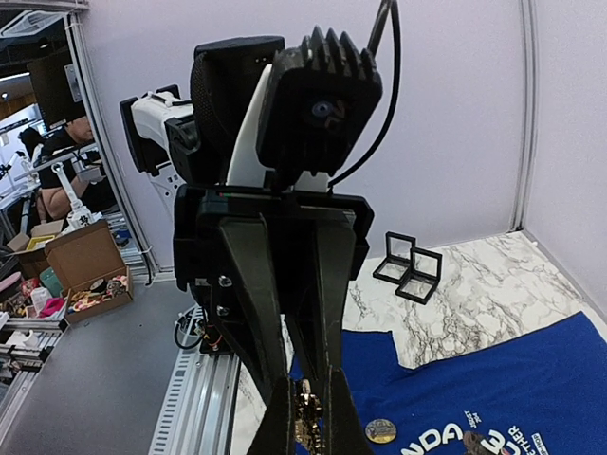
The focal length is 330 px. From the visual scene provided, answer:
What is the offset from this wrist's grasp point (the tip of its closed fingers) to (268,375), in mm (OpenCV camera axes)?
(-11, 3, 17)

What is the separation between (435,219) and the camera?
2.560 feet

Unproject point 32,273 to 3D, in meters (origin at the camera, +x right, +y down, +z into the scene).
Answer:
(-2.367, 0.429, 2.260)

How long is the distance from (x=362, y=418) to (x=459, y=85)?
679 millimetres

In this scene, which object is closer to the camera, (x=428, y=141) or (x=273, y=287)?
(x=273, y=287)

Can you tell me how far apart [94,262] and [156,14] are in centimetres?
65.4

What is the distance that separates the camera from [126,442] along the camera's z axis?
0.41 metres

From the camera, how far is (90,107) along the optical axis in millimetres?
624

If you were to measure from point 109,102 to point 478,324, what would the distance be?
35.74 inches

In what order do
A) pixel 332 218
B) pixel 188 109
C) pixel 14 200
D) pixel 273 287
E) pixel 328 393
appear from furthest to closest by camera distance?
pixel 14 200 → pixel 188 109 → pixel 332 218 → pixel 273 287 → pixel 328 393

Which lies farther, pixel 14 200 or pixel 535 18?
pixel 14 200

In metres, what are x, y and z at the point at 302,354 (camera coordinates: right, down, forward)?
(0.003, 0.058, 0.140)

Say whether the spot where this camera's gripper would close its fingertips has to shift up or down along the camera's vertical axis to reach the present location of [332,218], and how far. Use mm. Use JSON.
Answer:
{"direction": "up", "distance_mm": 55}

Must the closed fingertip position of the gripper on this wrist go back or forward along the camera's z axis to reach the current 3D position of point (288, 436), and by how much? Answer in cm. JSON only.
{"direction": "back", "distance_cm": 2.7}

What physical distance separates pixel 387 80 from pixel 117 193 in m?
0.69

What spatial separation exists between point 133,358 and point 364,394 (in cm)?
45.8

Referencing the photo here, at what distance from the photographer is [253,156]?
0.493ft

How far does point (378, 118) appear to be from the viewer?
0.66 m

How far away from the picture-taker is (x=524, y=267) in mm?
608

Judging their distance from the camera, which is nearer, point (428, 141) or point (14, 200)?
point (428, 141)

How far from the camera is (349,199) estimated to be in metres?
0.17

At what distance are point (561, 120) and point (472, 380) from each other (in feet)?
1.89

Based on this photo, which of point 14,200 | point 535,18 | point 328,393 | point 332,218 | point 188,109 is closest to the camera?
point 328,393

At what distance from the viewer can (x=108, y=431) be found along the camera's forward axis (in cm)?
42.3

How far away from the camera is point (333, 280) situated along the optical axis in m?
0.13

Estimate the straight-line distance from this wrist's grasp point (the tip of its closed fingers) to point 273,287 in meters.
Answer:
0.04

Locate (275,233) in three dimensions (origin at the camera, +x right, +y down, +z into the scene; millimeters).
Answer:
(-9, 4, 146)
